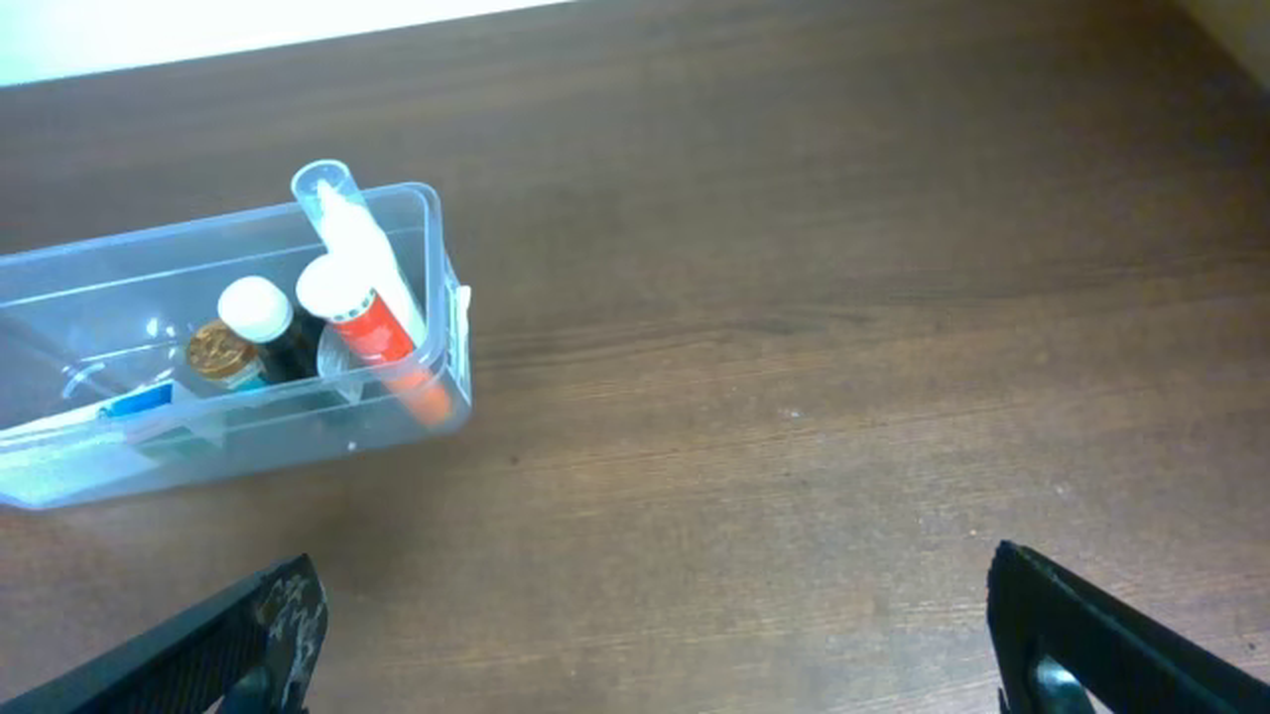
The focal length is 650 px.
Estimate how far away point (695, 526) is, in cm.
37.0
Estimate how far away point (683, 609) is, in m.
0.347
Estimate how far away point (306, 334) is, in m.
0.363
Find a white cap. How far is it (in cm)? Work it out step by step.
Location: (253, 306)
Edges: (231, 284), (281, 335)
Size in the image = √((281 − 231)² + (335 − 284)²) = 71 px
Physical size ≈ 3.5 cm
Distance from the camera = focal length × physical size / size in the image = 650 × 3.5 / 71 = 32.0 cm
